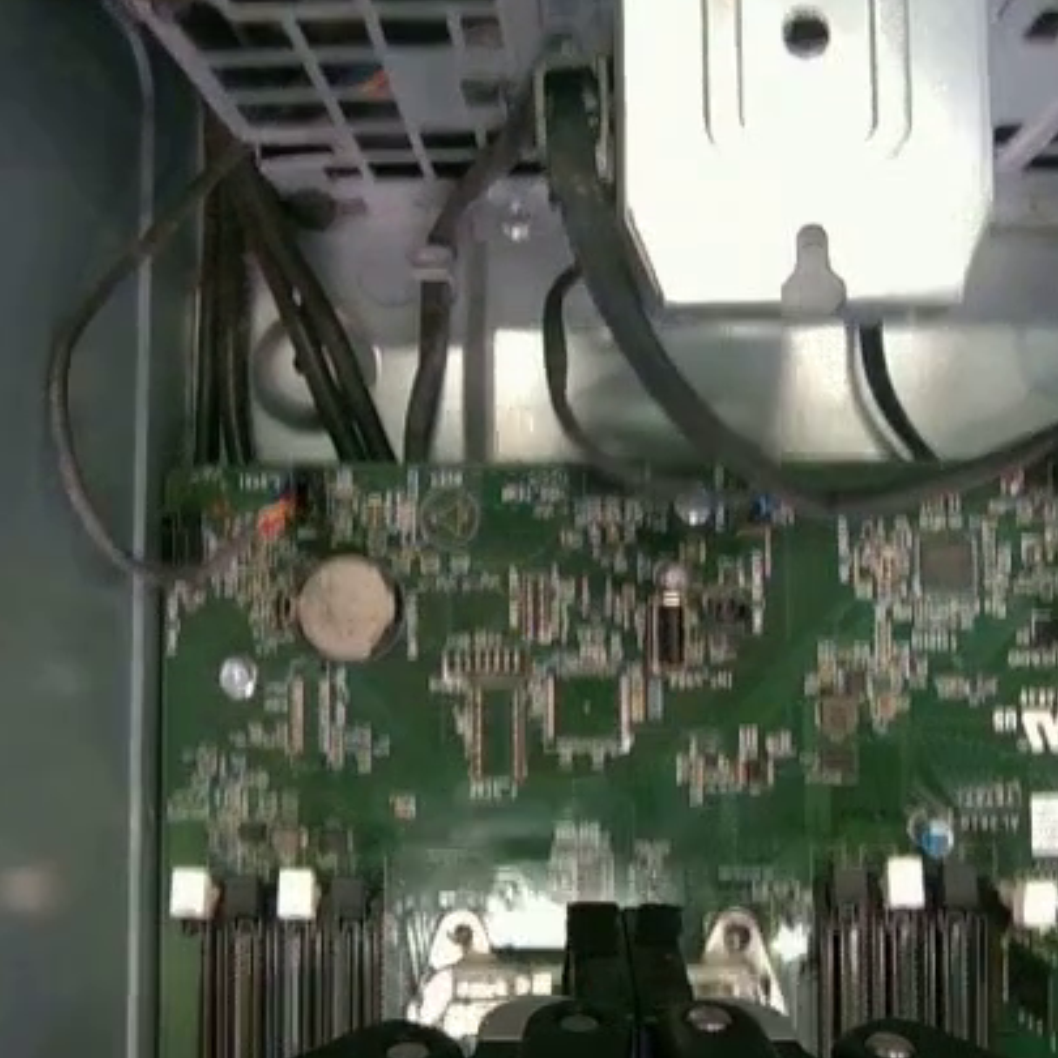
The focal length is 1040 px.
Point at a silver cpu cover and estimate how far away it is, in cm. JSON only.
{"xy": [800, 45], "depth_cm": 13.6}
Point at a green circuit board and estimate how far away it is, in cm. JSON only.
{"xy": [481, 698], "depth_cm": 21.3}
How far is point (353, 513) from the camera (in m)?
0.22
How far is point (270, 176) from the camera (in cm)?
22.1
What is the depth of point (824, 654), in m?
0.21
